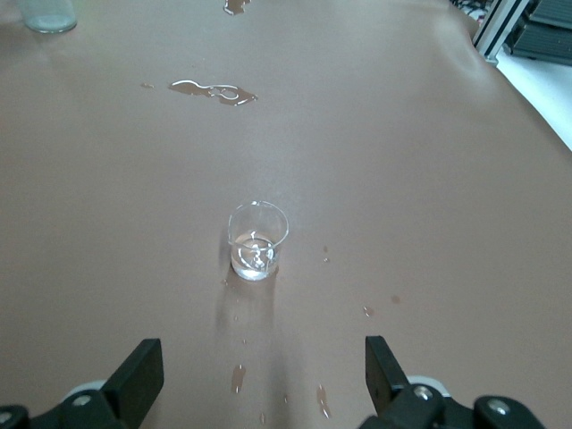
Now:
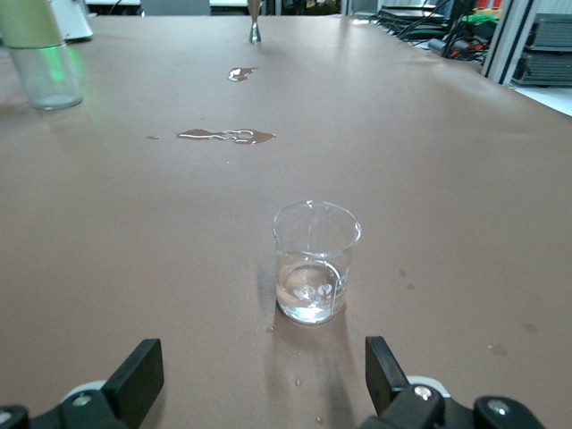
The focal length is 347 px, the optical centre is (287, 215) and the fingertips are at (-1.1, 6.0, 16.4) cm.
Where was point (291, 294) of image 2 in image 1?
[240, 261]
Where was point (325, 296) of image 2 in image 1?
[263, 265]
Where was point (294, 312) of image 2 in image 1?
[241, 272]
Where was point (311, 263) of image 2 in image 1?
[256, 242]
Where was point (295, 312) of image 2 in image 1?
[241, 272]
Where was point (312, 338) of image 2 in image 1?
[250, 290]
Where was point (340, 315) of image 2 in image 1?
[273, 276]
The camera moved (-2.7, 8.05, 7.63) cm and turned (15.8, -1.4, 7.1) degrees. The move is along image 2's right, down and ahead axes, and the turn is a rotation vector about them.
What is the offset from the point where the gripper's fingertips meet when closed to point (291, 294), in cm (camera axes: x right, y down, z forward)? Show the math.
In image 1: (240, 261)
Lens distortion: small
Without the rotation = (240, 261) rotated by (-15.8, 1.4, -7.1) degrees = (258, 370)
Parallax in y = 370 − 294 = 76 px
Pixels from centre = 370 − 215 = 155 px
Depth = (focal length × move down − pixels from centre × move ahead) / parallax = (347 × 8.05 − 155 × 7.63) / 76 = (2793.35 − 1182.65) / 76 = 1610.7 / 76 = 21.2 cm
Right of the camera = (x − centre x) × depth / focal length = (291 − 287) × 21.2 / 347 = 0.2 cm
Down from the camera = (y − centre y) × depth / focal length = (294 − 215) × 21.2 / 347 = 4.8 cm
From the fingertips = (right, down, depth) − fingertips = (0.2, 4.8, 21.2) − (-1.1, 6.0, 16.4) = (1.3, -1.2, 4.8) cm
Would closing now pinch that exact spot? no
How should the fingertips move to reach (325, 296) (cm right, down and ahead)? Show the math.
In image 1: (263, 265)
Lens distortion: small
Without the rotation = (263, 265) rotated by (-15.8, 1.4, -7.1) degrees = (283, 371)
Parallax in y = 371 − 296 = 75 px
Pixels from centre = 371 − 215 = 156 px
Depth = (focal length × move down − pixels from centre × move ahead) / parallax = (347 × 8.05 − 156 × 7.63) / 75 = (2793.35 − 1190.28) / 75 = 1603.07 / 75 = 21.4 cm
Right of the camera = (x − centre x) × depth / focal length = (325 − 287) × 21.4 / 347 = 2.3 cm
Down from the camera = (y − centre y) × depth / focal length = (296 − 215) × 21.4 / 347 = 5.0 cm
From the fingertips = (right, down, depth) − fingertips = (2.3, 5.0, 21.4) − (-1.1, 6.0, 16.4) = (3.4, -1.0, 5.0) cm
Would closing now pinch that exact spot? no
